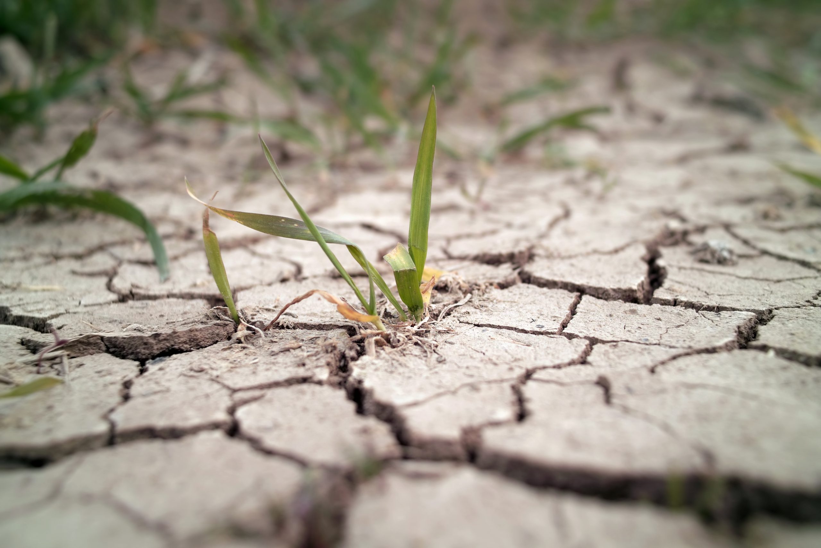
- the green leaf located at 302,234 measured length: 10.0 cm.
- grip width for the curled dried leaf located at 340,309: 0.6 cm.
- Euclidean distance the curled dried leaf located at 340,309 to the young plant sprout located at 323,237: 3.1 cm.
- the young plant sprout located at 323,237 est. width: 9.4 cm.
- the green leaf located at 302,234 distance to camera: 28.5 cm.
